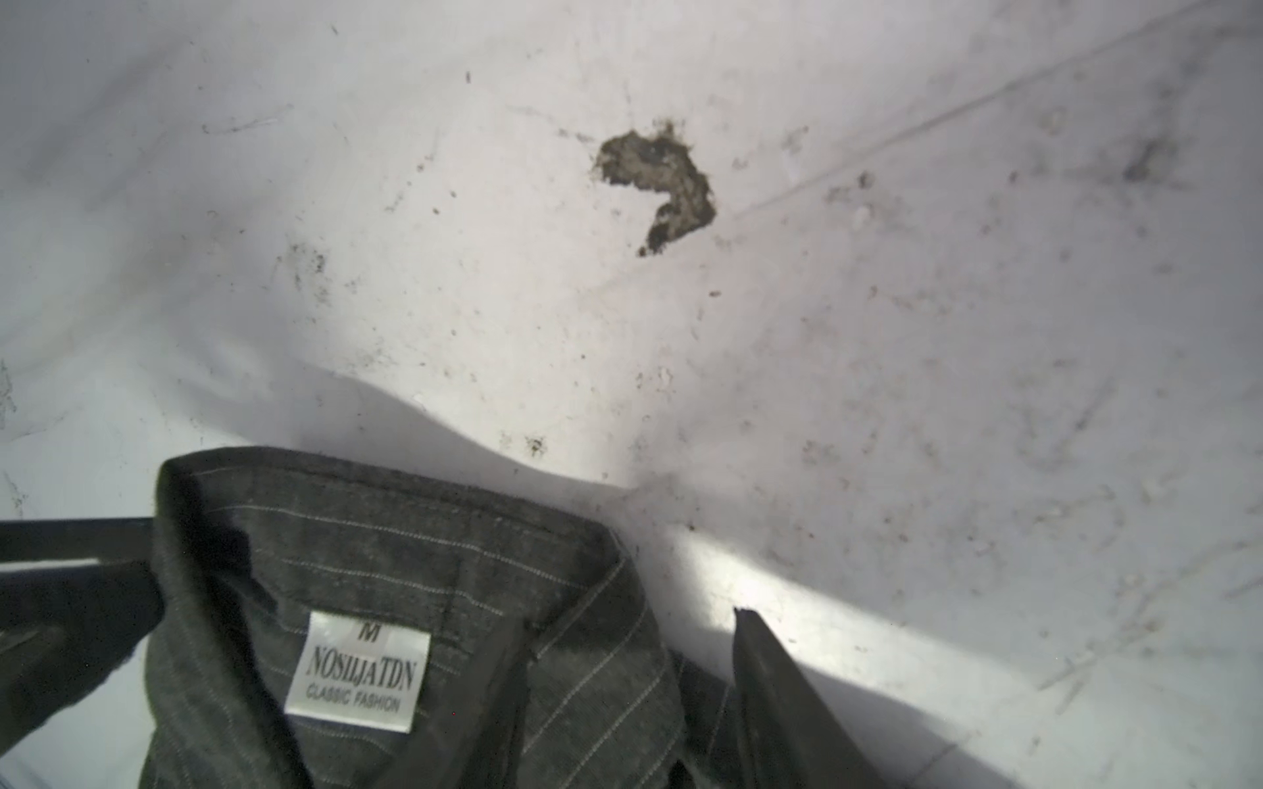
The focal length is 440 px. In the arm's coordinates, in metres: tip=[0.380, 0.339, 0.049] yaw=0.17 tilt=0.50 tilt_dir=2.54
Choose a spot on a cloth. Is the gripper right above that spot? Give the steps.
Cloth: pixel (287, 535)
Going straight down, the gripper lands at: (645, 592)
Offset right in the image ≈ -0.097 m
Offset up in the image ≈ 0.008 m
Image right, in the arm's axes = (cos(yaw), sin(yaw)) = (cos(0.17), sin(0.17)) = (0.986, 0.169)
Image up, in the arm's axes = (-sin(yaw), cos(yaw)) = (-0.169, 0.986)
Move = offset right × image right + offset up × image up = -0.097 × (0.986, 0.169) + 0.008 × (-0.169, 0.986) = (-0.097, -0.009) m
Goal = tip + move = (0.380, 0.339) + (-0.097, -0.009) = (0.283, 0.330) m
Length of the move = √((-0.097)² + (-0.009)²) = 0.097 m
Lined up (within 0.02 m)? 0.097 ≥ 0.02, so no
